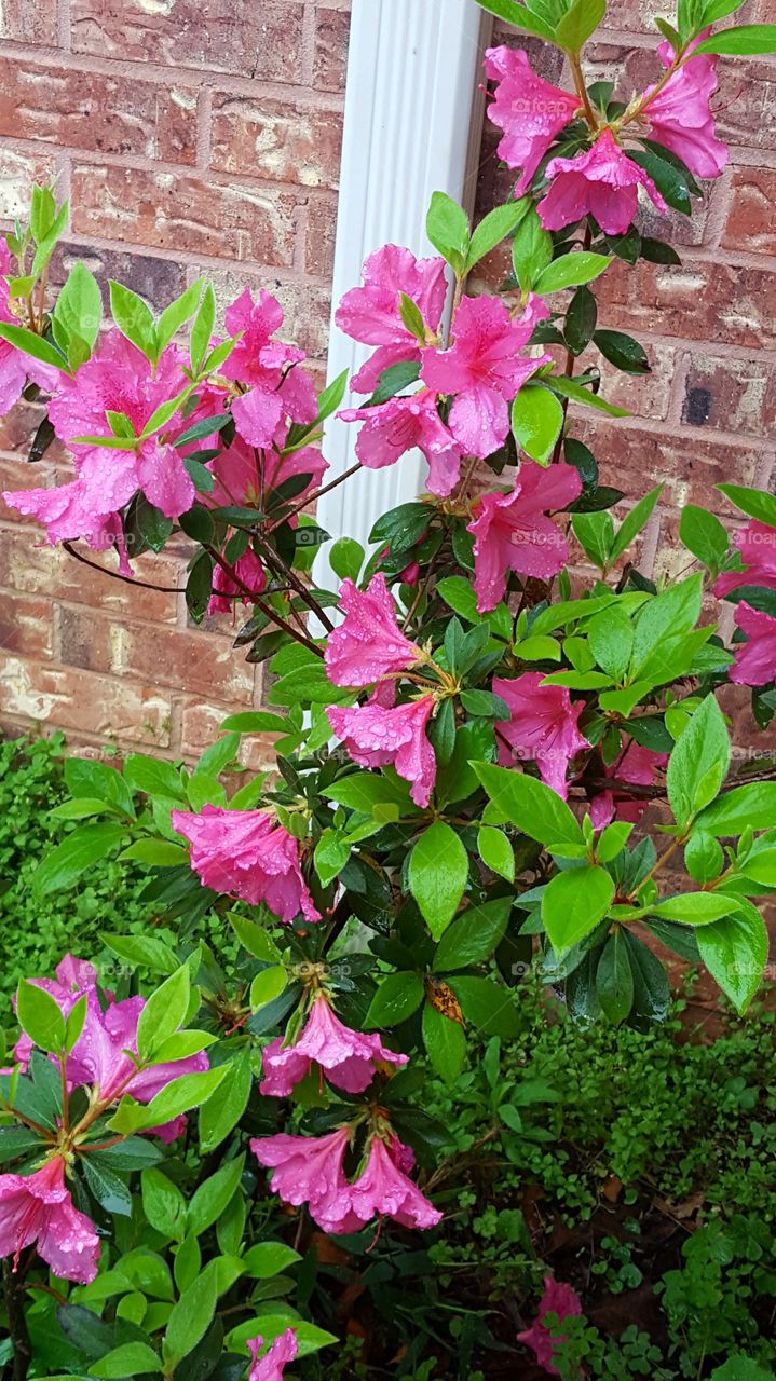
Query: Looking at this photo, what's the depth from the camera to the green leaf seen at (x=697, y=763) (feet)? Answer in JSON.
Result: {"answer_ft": 2.9}
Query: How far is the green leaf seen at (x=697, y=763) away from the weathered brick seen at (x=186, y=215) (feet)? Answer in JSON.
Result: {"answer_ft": 3.2}
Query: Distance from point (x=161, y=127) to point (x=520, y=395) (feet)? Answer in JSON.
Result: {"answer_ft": 2.6}
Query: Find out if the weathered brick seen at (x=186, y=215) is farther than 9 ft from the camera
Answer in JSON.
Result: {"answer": false}
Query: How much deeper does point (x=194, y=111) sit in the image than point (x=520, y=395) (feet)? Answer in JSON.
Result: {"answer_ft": 2.1}
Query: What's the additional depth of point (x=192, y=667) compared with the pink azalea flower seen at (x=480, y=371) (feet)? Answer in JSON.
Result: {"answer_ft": 3.1}
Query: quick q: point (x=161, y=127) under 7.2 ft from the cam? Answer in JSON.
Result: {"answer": true}
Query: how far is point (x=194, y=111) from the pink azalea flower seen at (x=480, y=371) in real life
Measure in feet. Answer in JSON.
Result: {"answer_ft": 2.5}
